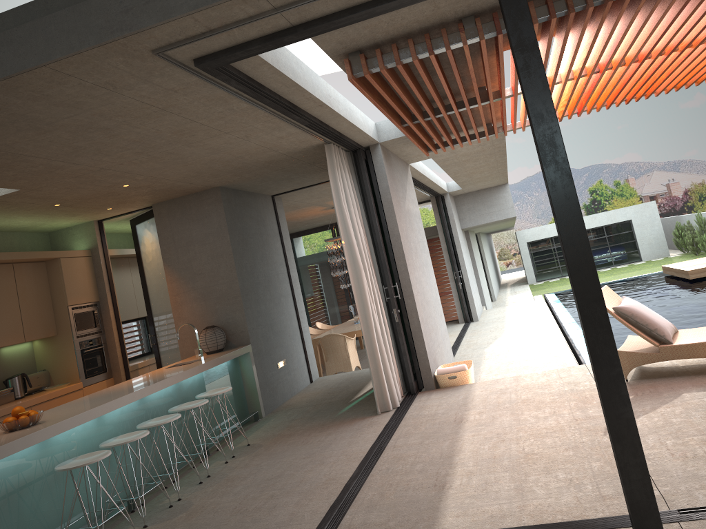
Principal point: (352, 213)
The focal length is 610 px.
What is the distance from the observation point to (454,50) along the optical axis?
4.56 meters

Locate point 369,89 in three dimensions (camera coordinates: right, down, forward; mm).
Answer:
(129, -950, 4656)

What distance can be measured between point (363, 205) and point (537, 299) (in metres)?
11.0

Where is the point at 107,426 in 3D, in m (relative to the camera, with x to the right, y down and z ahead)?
(-2.06, 1.79, 5.11)

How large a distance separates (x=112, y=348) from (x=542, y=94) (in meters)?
7.02

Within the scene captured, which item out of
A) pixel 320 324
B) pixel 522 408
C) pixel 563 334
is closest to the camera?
pixel 522 408

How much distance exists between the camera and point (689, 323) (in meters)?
9.14

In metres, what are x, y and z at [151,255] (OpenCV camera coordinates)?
(-2.82, 0.58, 8.52)

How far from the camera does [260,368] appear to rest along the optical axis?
7.75 metres

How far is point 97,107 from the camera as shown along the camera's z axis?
13.5 ft

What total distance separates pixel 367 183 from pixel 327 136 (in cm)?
114

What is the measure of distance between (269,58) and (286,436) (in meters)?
4.03

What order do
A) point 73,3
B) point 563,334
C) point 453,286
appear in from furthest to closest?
point 453,286 → point 563,334 → point 73,3

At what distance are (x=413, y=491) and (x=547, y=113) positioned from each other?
266 centimetres

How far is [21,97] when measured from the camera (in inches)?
144

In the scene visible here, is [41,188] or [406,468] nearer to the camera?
[406,468]

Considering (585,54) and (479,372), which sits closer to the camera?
(585,54)

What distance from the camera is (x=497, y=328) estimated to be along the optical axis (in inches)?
510

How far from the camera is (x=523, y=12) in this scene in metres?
3.04

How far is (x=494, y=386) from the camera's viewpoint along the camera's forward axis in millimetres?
6568

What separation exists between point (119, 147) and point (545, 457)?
4.10m

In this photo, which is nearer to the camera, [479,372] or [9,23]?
[9,23]

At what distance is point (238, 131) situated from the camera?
17.9 ft
